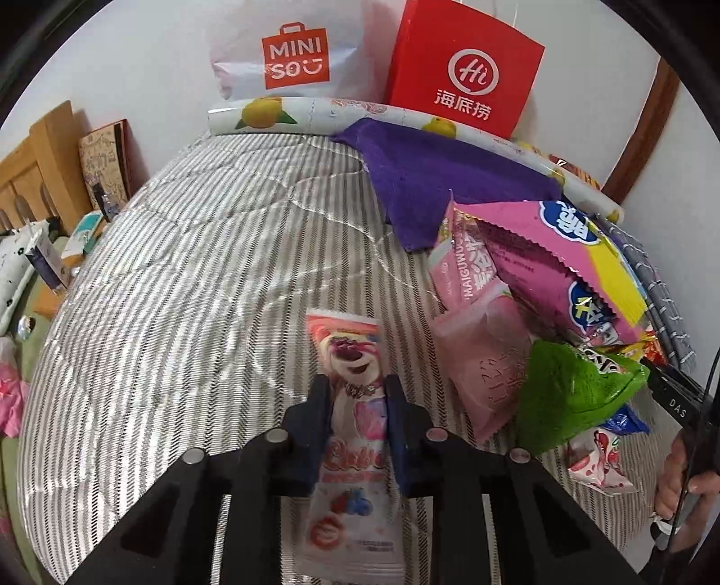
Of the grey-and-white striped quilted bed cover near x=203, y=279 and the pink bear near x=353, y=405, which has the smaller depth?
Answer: pink bear
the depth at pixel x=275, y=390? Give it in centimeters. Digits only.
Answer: 12.2
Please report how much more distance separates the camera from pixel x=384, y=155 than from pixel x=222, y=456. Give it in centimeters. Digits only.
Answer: 14.8
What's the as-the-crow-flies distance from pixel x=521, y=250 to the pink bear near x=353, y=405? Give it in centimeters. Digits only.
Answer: 10.1
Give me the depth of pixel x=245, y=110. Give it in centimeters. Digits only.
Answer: 27.3
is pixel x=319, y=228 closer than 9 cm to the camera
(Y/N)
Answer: N
